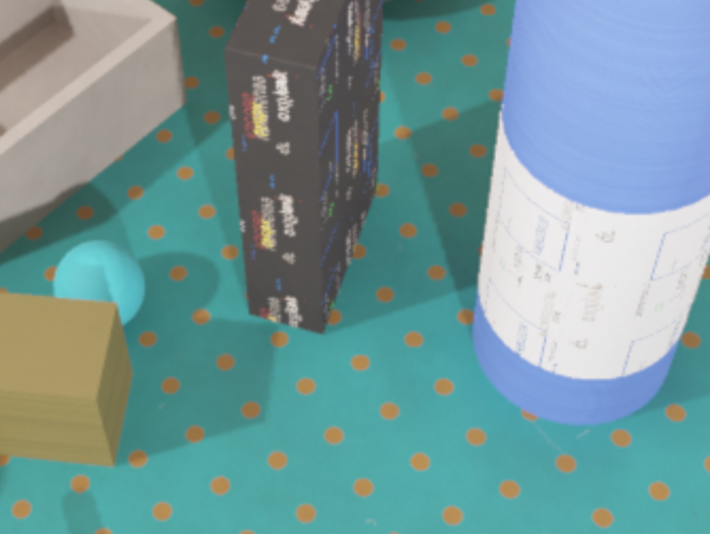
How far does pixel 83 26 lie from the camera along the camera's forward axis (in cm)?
76.7

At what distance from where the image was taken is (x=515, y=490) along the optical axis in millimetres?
635

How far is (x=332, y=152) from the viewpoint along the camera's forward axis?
0.59 meters

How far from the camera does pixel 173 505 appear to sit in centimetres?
62.8

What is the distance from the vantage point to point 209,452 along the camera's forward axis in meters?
0.64

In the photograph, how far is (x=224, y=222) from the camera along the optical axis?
0.71 m
